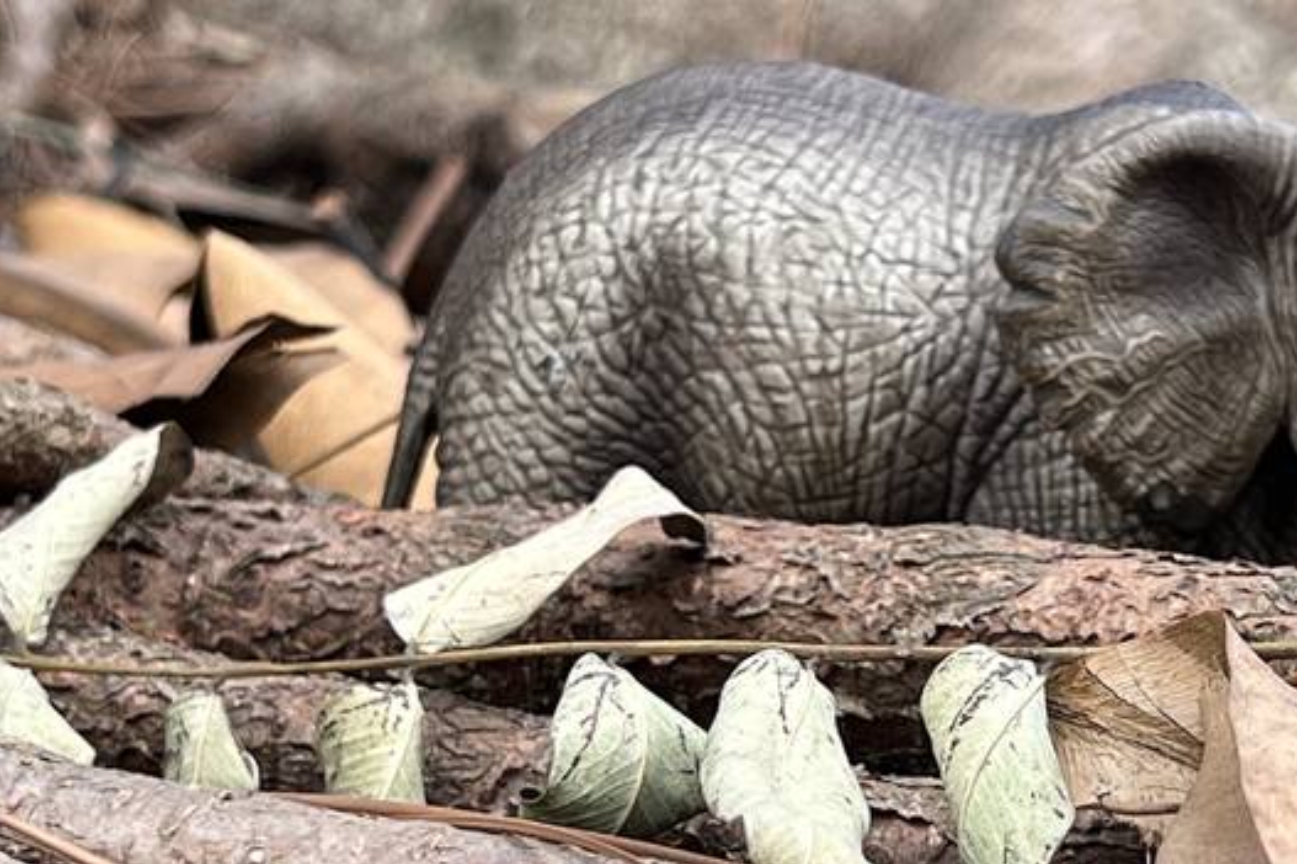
How far is the dried brown leaf near (x=331, y=400) from the toy elephant figurine near (x=1037, y=321)? A rough figure will do.
Roughly 4 inches.

For the toy elephant figurine and the dried brown leaf near (x=331, y=400), which is farther from the camera?
The dried brown leaf.

